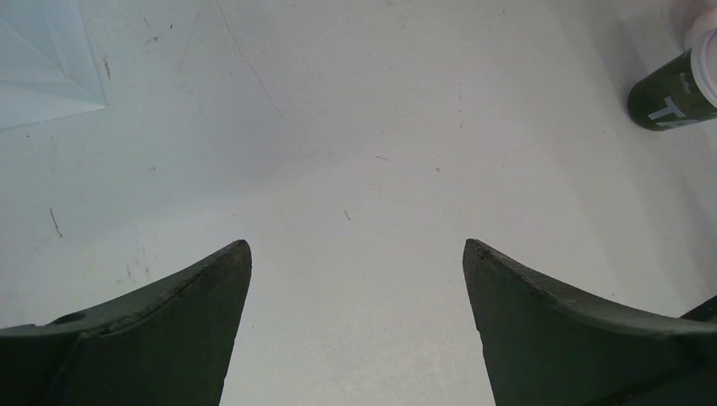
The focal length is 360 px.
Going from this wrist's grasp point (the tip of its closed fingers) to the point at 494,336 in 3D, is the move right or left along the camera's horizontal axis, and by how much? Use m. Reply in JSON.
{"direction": "right", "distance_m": 0.044}

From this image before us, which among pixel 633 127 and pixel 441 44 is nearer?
pixel 441 44

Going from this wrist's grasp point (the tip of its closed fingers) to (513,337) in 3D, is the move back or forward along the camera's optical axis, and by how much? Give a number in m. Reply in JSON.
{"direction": "back", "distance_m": 0.049}

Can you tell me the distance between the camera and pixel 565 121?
16.18 inches

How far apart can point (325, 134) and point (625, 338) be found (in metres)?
0.316

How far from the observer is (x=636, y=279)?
0.398 meters

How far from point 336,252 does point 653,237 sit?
365 mm

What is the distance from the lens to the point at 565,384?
0.076 meters

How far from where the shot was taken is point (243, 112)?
0.338 metres

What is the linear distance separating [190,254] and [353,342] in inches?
6.36

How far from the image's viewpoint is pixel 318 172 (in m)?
0.344

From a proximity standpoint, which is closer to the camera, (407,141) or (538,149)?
(407,141)

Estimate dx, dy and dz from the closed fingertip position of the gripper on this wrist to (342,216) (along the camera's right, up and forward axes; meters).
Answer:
(-0.015, 0.007, 0.193)

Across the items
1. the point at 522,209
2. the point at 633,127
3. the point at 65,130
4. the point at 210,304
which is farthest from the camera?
the point at 633,127

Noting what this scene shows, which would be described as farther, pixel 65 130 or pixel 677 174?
pixel 677 174

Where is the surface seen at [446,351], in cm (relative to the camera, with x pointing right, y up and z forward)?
(8.1, -13.9, 34.3)

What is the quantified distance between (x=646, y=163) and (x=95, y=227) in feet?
1.889

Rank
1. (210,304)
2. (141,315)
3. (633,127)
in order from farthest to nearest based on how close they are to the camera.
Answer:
1. (633,127)
2. (210,304)
3. (141,315)

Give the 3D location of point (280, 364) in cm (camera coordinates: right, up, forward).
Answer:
(-6.9, -13.8, 31.1)

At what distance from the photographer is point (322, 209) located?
339 millimetres

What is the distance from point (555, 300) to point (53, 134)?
382 millimetres

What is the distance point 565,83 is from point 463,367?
13.23 inches

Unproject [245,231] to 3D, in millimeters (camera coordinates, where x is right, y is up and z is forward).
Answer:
(-102, -24, 322)

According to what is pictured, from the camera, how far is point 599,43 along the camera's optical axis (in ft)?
1.442

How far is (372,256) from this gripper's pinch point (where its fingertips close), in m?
0.196

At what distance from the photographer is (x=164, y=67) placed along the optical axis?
330mm

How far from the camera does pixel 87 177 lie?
0.992 feet
